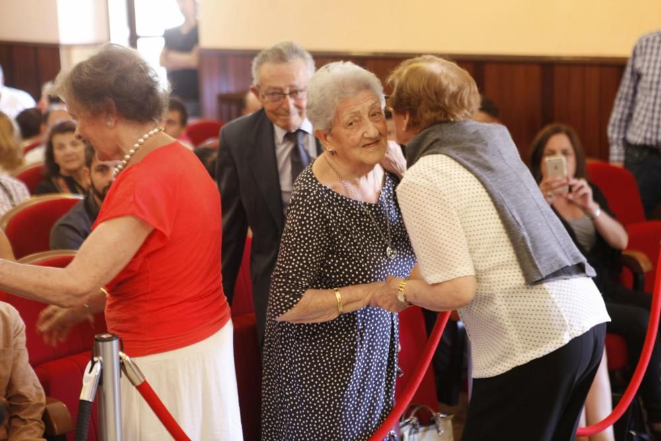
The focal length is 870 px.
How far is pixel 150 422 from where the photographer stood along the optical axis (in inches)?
84.6

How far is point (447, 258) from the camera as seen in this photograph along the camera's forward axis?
2123mm

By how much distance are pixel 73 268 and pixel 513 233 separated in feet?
3.47

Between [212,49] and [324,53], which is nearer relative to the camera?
[324,53]

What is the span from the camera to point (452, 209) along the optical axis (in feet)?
6.95

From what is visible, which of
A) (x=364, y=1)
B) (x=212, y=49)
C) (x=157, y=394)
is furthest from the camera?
(x=212, y=49)

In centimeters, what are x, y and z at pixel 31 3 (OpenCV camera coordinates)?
(-413, -299, 1199)

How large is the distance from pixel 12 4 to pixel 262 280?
1043 cm

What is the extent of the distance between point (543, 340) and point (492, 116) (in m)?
3.99

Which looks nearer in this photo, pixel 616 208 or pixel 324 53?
pixel 616 208

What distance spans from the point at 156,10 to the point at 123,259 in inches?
437

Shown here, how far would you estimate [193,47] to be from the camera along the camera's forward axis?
11.0 metres

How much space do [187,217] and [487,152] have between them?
77cm

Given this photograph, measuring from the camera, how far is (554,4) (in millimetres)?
6340

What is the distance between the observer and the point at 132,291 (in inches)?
82.1

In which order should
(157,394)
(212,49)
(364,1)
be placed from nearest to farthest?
(157,394) < (364,1) < (212,49)

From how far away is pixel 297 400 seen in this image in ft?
8.03

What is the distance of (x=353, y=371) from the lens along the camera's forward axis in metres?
2.38

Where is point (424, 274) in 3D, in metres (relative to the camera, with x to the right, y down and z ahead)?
(0.23, 0.14, 2.17)

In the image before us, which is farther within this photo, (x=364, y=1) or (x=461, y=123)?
(x=364, y=1)

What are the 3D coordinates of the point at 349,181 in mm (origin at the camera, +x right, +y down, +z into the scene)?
(51, -106, 2371)

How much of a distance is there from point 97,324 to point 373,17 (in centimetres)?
525

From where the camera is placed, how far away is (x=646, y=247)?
4.44 meters
